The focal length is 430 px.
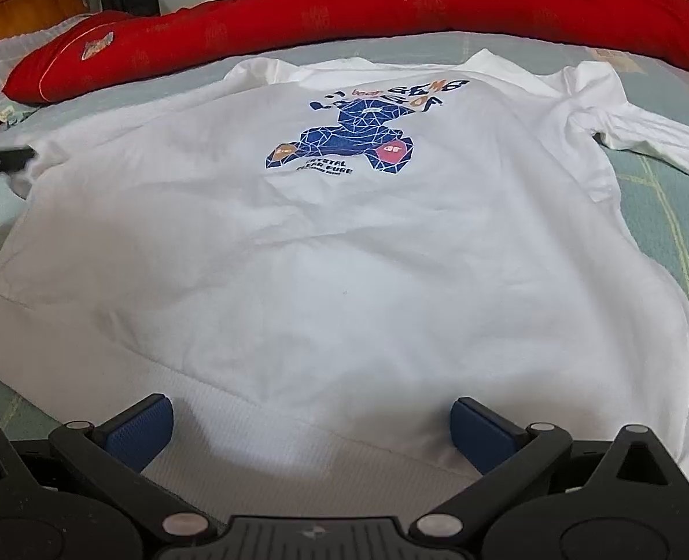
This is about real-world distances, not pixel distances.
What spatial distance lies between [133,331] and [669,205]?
1.080ft

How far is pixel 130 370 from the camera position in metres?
0.17

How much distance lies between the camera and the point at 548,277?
183 millimetres

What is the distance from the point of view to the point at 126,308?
0.19 meters

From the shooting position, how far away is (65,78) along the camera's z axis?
871mm

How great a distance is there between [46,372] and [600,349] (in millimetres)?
258

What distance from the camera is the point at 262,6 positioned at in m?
0.71

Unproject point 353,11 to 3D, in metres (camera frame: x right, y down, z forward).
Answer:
(0.023, -0.472, 0.649)

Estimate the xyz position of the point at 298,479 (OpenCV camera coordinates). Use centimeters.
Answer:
(-1.5, 7.0, 14.0)

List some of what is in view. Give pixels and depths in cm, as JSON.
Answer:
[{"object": "white sweatshirt", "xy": [328, 262], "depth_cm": 20.0}]

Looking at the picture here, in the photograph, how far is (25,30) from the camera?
1.04 metres

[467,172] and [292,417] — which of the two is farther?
[467,172]

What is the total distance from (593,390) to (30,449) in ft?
0.59

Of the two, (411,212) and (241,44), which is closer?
(411,212)

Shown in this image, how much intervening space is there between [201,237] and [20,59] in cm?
141.0

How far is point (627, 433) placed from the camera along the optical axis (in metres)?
0.08

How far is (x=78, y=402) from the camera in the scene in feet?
0.52

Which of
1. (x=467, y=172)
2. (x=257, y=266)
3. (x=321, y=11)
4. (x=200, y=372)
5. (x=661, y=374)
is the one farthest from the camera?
(x=321, y=11)
